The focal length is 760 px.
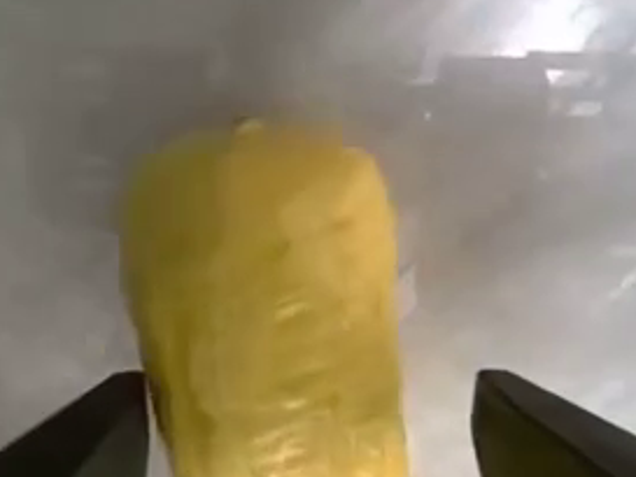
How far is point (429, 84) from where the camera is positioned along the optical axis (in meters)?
0.111

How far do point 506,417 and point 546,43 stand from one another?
52 millimetres

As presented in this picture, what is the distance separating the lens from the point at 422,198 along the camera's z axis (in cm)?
11.7

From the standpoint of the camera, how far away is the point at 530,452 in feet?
0.293

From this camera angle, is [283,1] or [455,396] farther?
[455,396]

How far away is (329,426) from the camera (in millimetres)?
96

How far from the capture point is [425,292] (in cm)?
12.3

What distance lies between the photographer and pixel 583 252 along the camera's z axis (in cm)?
12.2

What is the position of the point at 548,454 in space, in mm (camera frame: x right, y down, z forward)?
(25, 24, 85)

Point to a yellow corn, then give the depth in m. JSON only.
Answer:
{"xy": [266, 394], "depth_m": 0.092}

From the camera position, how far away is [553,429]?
86mm

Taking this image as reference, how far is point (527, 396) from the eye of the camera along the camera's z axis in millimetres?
96

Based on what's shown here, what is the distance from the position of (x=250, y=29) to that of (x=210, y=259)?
3.6 cm

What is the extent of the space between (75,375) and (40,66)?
0.170 ft

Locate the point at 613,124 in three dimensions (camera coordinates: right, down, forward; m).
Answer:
(0.042, -0.016, 0.115)

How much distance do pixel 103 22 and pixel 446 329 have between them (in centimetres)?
7.1

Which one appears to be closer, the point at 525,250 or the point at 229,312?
the point at 229,312
